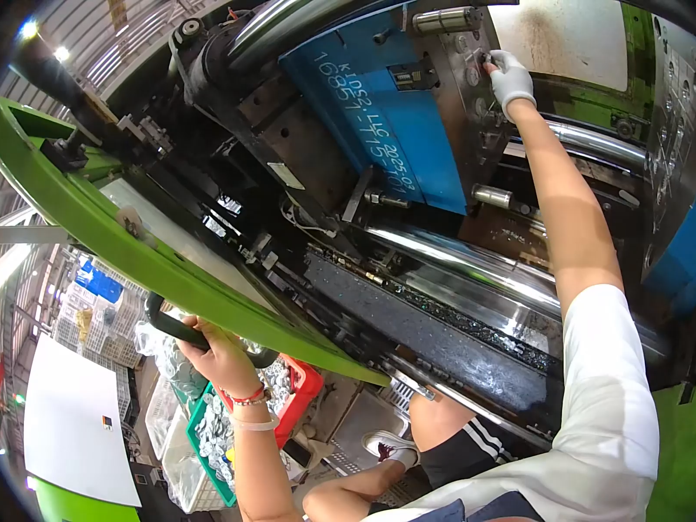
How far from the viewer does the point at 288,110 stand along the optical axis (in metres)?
0.35

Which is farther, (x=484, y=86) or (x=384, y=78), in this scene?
(x=484, y=86)

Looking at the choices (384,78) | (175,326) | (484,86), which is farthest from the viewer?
(484,86)

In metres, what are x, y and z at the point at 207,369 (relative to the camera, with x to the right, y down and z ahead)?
(-0.159, 0.120, 0.253)

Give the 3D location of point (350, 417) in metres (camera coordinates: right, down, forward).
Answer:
(0.002, 0.700, 1.054)

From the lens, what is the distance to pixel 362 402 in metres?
1.07

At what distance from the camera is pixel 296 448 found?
0.89 meters

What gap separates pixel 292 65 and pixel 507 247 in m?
0.77

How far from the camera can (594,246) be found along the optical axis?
0.19 metres

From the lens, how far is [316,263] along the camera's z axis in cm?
79.2

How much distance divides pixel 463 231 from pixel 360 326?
530 mm

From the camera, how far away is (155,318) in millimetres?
212

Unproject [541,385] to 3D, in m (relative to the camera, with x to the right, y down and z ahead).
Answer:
(0.347, 0.226, 0.354)

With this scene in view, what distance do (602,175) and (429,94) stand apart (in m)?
0.58

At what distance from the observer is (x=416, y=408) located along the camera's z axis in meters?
0.45

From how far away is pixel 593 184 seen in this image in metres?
0.46

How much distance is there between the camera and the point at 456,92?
0.28m

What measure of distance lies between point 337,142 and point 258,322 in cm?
32.0

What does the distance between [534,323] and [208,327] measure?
52.3cm

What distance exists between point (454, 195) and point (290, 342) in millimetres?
328

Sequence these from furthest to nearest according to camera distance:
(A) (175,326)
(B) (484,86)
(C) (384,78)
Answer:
(B) (484,86) > (C) (384,78) > (A) (175,326)
